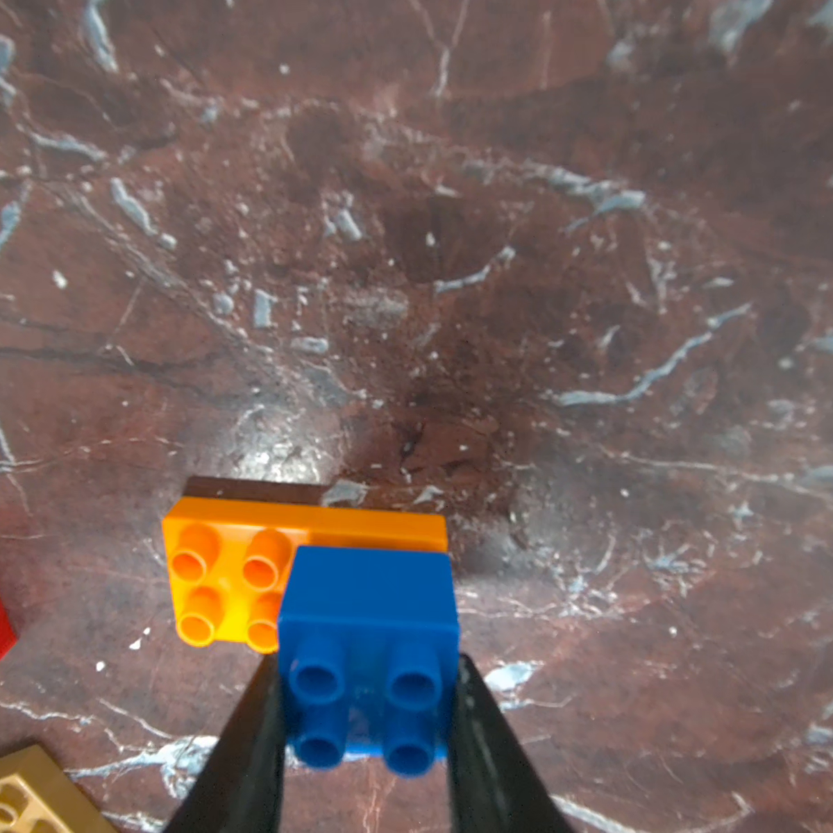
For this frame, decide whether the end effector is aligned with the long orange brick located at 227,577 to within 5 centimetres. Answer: Yep
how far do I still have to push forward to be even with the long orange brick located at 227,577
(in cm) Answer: Roughly 1.8 centimetres
